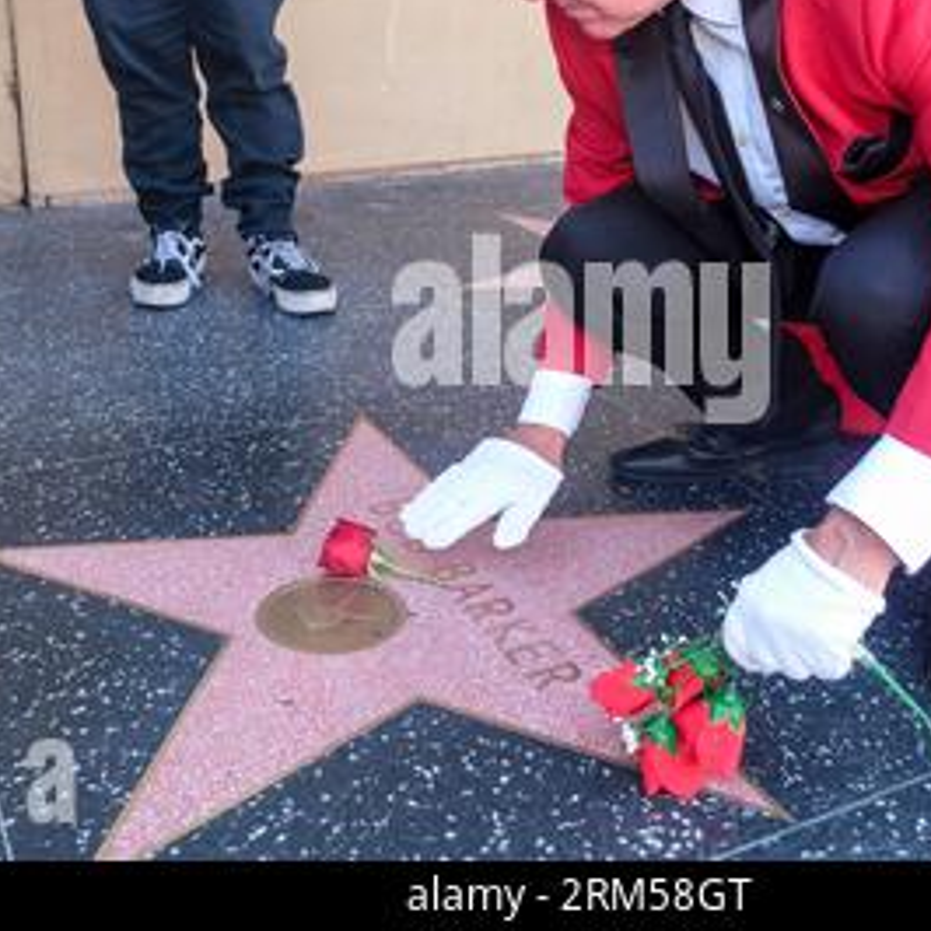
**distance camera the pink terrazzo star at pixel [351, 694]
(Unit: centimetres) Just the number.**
211

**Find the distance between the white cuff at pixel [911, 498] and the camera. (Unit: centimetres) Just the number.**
192

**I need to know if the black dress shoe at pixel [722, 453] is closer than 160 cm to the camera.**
no

